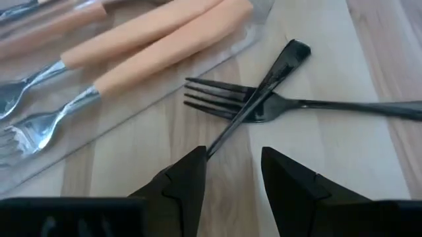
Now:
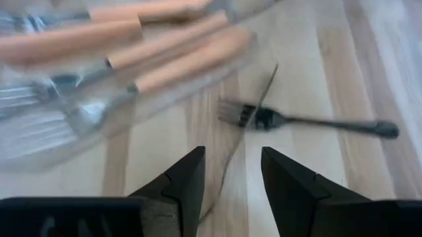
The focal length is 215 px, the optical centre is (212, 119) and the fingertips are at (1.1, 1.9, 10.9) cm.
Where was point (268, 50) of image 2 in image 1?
[277, 28]
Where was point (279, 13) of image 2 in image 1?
out of view
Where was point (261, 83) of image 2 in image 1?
[269, 68]
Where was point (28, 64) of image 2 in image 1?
out of view
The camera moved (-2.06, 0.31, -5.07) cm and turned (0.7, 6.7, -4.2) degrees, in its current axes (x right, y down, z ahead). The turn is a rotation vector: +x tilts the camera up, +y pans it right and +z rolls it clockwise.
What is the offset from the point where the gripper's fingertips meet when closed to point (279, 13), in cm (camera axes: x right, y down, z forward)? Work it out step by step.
In image 1: out of view, so can't triangulate
Depth ≈ 23.2 cm
Right of the camera ≈ 7.3 cm
Down from the camera ≈ -11.6 cm
From the fingertips = (right, down, depth) - fingertips = (7.3, -11.6, 23.2) - (1.1, 1.9, 10.9) = (6.2, -13.5, 12.3) cm
Between the fingers? no
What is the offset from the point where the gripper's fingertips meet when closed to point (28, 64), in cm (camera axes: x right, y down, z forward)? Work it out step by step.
In image 1: out of view, so can't triangulate
Depth ≈ 15.8 cm
Right of the camera ≈ -13.7 cm
Down from the camera ≈ -4.1 cm
From the fingertips = (right, down, depth) - fingertips = (-13.7, -4.1, 15.8) - (1.1, 1.9, 10.9) = (-14.8, -6.0, 4.9) cm
Between the fingers? no
